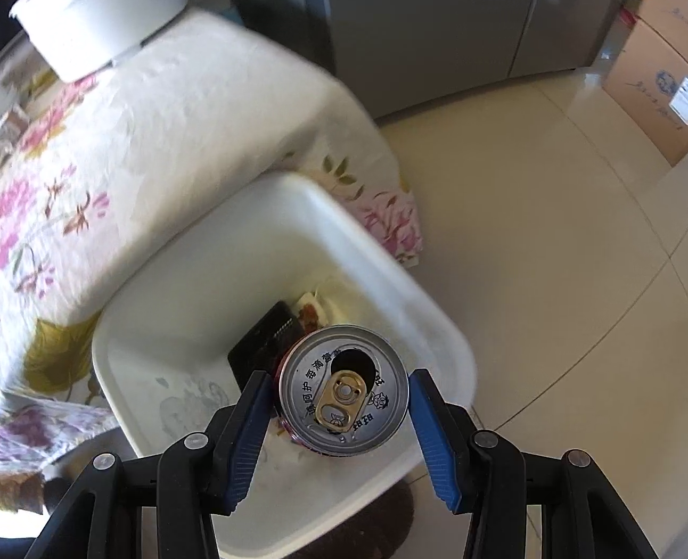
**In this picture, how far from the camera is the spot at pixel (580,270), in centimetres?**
45.8 cm

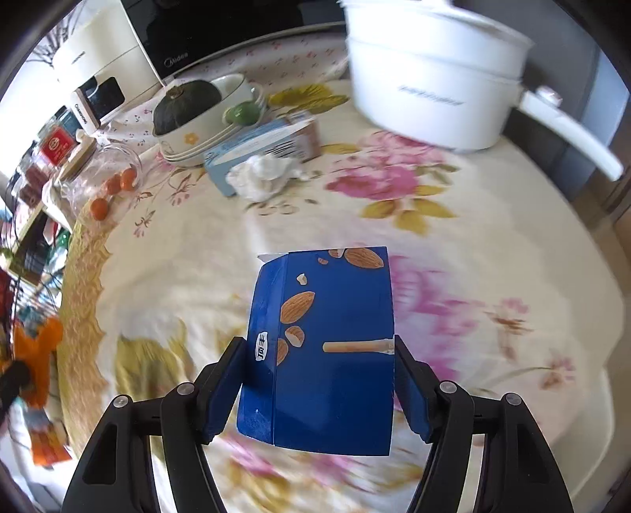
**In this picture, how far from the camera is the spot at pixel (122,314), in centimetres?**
20.5 cm

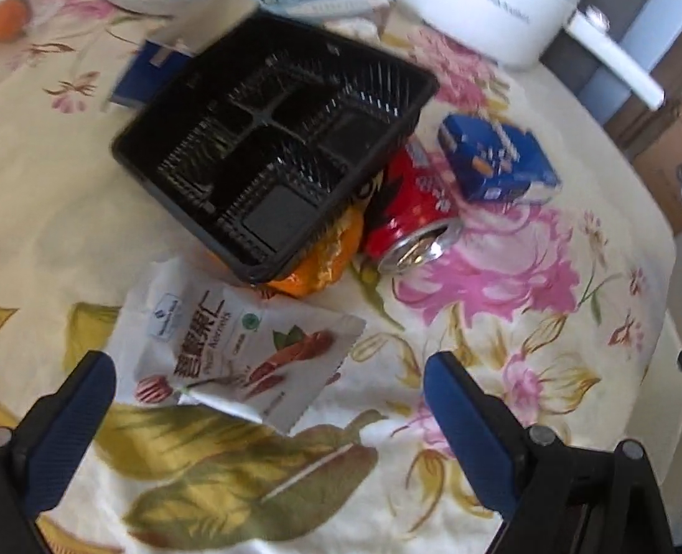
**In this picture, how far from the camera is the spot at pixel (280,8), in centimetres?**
19.4 cm

